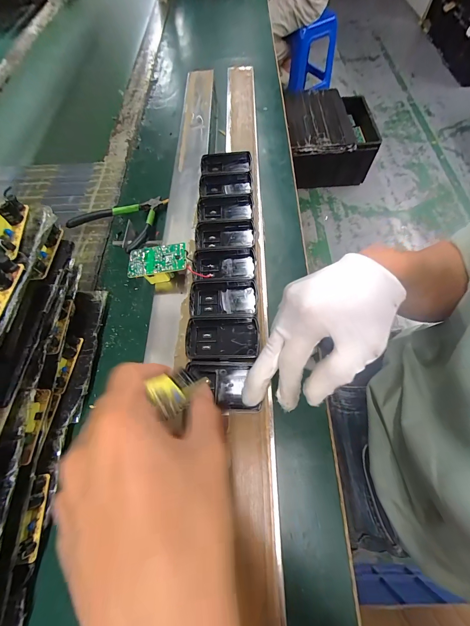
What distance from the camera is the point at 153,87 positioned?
0.575 m

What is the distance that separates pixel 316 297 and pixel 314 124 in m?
1.589

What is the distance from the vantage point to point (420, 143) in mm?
1634

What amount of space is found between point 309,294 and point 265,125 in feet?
1.511

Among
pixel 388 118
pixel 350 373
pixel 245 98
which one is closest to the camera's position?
pixel 350 373

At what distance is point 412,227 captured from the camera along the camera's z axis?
1320 mm

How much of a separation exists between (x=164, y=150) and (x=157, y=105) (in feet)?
0.540

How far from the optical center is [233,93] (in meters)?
0.450

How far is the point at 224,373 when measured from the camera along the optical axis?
244mm

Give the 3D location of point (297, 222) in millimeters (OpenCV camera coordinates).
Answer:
(94, -136, 395)

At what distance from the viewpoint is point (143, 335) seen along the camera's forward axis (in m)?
0.329

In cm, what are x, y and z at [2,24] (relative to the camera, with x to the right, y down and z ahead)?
(-66.7, -82.8, 75.4)

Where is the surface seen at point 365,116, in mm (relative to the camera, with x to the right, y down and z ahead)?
(709, -1070, 1429)

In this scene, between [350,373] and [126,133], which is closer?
[350,373]

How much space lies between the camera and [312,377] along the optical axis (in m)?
0.203

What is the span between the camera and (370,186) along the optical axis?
147.2 centimetres

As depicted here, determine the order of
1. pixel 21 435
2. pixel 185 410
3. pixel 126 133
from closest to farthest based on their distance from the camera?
pixel 185 410, pixel 21 435, pixel 126 133

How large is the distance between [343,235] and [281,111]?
922 millimetres

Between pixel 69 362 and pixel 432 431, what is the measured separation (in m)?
0.401

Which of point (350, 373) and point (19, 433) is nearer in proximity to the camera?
point (350, 373)

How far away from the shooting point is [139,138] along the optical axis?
0.496 m

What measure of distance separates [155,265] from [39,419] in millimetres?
180

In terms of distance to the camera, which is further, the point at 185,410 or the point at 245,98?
the point at 245,98
